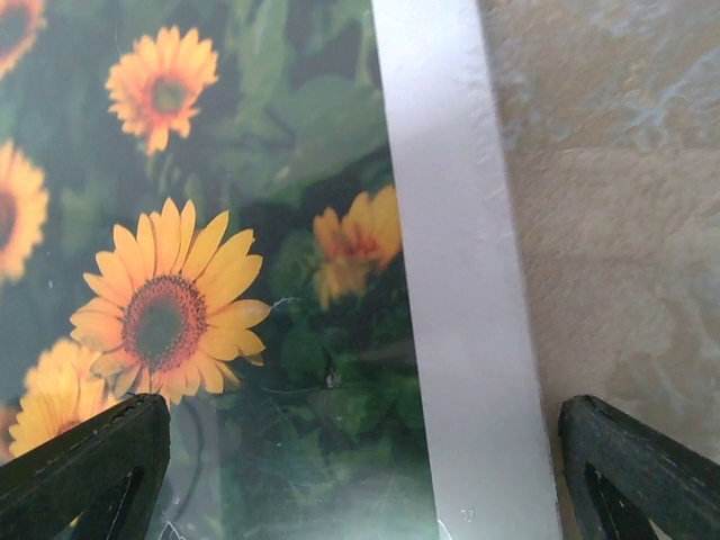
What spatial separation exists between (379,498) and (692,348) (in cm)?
7.6

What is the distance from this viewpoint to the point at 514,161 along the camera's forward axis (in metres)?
0.101

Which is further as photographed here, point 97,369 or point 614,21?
point 97,369

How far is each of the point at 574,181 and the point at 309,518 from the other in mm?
103

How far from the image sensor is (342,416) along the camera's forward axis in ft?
0.358

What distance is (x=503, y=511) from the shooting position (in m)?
0.094

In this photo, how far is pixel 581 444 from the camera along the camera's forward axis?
0.084 m

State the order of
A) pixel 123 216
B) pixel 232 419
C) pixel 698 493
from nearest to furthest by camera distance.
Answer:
pixel 698 493
pixel 232 419
pixel 123 216

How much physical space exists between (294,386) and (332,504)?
1.20 inches

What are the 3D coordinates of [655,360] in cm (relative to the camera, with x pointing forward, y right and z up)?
(9.0, 6.1, -1.9)

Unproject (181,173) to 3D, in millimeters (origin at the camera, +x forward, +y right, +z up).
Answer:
(133, -54, 28)

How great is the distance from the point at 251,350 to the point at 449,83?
85 millimetres

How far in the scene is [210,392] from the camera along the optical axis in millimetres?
124

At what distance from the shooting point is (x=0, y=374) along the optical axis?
159mm

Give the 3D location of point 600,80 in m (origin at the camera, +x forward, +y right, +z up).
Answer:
(0.097, 0.054, 0.042)

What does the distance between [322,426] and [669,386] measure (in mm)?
78

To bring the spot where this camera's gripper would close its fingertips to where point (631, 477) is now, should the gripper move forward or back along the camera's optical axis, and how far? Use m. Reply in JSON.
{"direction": "back", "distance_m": 0.027}

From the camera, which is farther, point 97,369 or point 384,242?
point 97,369

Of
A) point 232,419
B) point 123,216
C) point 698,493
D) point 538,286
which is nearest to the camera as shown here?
point 698,493

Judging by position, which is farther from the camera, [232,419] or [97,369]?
[97,369]

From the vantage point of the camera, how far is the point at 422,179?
106mm

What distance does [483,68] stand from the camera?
0.104 metres

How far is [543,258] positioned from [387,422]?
52 mm

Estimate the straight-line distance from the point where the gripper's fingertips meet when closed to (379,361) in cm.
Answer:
1.6

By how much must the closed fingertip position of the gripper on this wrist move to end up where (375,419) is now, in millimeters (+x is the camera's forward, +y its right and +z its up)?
(10, 3, -3)

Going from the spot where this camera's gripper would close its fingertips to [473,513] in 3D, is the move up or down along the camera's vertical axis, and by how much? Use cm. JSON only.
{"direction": "down", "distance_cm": 2.1}

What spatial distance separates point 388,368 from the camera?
106 mm
